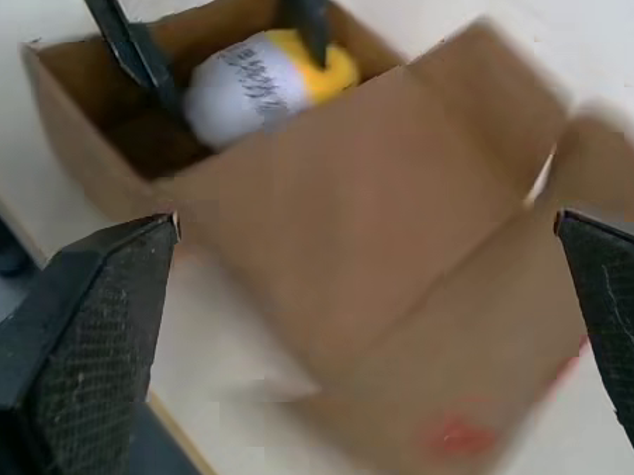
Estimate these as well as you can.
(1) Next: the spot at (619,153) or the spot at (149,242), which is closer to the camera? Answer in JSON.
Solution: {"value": "spot at (149,242)"}
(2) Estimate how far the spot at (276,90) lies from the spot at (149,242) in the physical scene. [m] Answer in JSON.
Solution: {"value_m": 0.167}
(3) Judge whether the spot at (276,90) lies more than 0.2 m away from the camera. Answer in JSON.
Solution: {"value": true}
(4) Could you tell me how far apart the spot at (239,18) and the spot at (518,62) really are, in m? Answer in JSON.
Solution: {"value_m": 0.138}
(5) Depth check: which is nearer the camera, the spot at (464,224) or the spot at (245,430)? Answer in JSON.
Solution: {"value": "spot at (245,430)"}
